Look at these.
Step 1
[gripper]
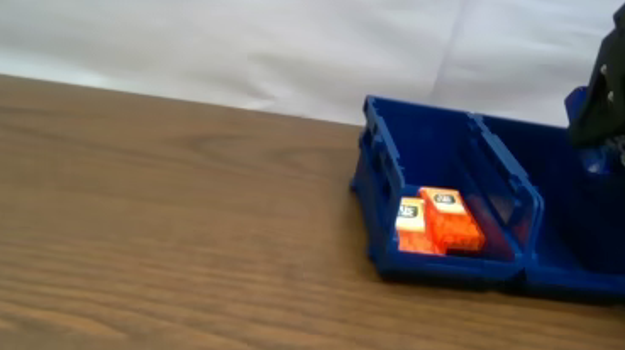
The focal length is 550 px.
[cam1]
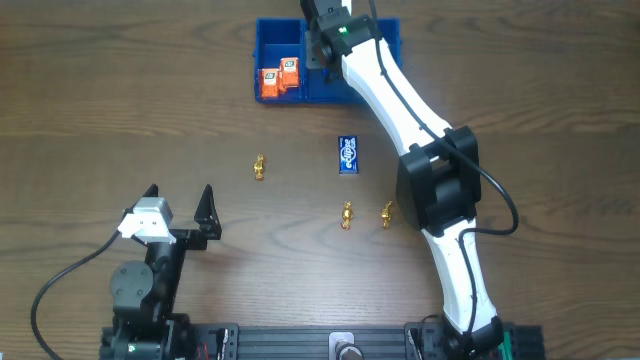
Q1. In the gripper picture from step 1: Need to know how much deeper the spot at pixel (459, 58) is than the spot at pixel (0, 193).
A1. The spot at pixel (459, 58) is farther by 203 mm.

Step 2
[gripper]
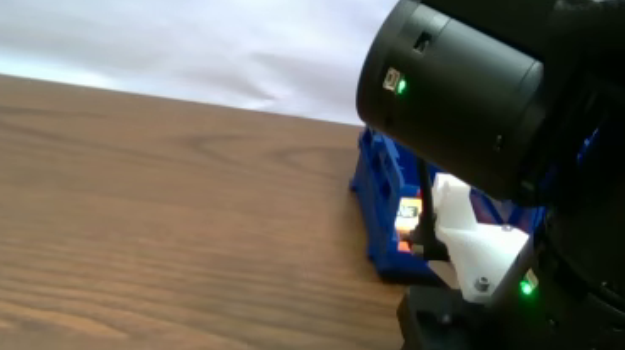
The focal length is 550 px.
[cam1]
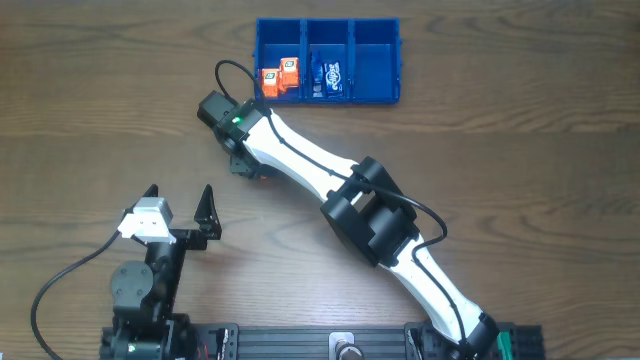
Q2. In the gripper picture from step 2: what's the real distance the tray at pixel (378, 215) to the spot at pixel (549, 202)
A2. About 235 mm, straight-line.

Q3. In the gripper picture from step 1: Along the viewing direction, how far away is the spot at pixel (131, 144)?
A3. 492 mm, roughly.

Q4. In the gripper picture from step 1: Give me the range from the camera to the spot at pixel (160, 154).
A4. Its depth is about 487 mm.

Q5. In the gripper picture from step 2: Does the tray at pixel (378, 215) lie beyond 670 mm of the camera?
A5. no

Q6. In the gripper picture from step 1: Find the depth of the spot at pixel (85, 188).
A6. That's 419 mm.

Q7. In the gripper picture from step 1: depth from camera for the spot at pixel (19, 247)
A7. I'd say 346 mm.

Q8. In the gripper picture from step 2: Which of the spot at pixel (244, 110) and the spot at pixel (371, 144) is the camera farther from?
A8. The spot at pixel (244, 110) lies farther out.

